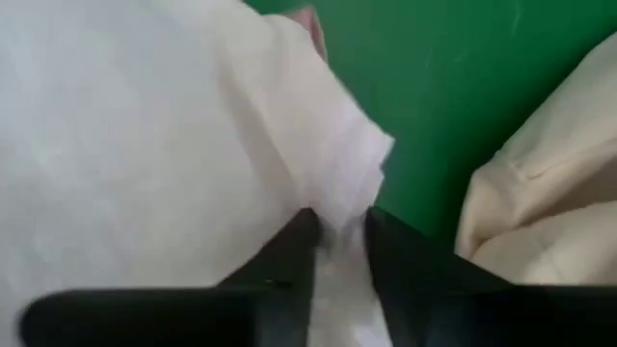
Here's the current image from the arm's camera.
Operator: I wonder if the point at (198, 232) is further away from the camera than the point at (369, 228). Answer yes or no.
Robot: Yes
Operator: Report the depth value at the point at (94, 141).
Robot: 6.5 inches
Operator: Distance from camera to the shirt at (145, 145): does it exceed 3 inches? Answer yes or no.
Robot: Yes
Operator: The point at (492, 102) is how far from the point at (76, 171)?
Robot: 9.5 inches
Operator: Depth of the point at (79, 176) from the viewer?
Robot: 6.7 inches
Operator: Depth of the point at (492, 102) from the viewer?
Robot: 7.4 inches
